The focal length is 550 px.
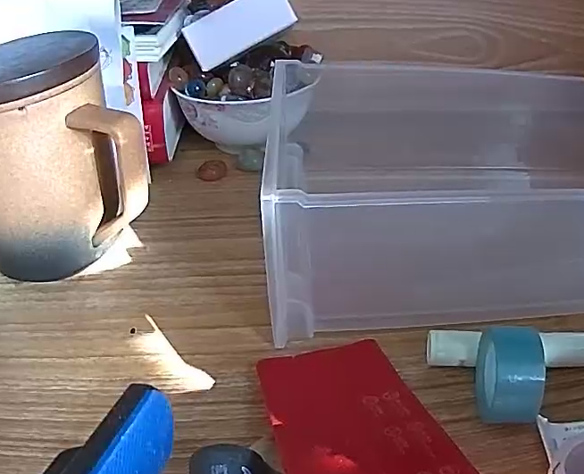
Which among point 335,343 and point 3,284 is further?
point 3,284

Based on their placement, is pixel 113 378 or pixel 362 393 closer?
pixel 362 393

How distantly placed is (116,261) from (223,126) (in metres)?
0.119

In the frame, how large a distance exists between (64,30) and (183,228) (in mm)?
136

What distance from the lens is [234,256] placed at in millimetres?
301

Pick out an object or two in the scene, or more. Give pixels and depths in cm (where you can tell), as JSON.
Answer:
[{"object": "blue tape roll", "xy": [511, 371], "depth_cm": 18.2}, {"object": "lidded brown mug", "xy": [40, 157], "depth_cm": 24.2}, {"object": "clear plastic bin", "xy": [518, 228]}]

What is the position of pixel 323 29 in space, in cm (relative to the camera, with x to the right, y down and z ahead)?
(2.1, -16.7, 42.3)

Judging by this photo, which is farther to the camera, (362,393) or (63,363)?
(63,363)

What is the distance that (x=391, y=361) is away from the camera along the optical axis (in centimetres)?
23.3

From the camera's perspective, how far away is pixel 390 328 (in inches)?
9.82

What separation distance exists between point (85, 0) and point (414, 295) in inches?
9.18

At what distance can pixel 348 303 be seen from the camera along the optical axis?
0.236m

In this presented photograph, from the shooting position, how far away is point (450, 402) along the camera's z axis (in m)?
0.212

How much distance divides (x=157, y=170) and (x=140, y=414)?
0.988ft

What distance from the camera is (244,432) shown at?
20.7 cm

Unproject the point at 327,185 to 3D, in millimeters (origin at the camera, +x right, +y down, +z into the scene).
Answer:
(23, -34, 357)

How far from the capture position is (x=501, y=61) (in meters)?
0.440

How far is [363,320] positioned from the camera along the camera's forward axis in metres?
0.244
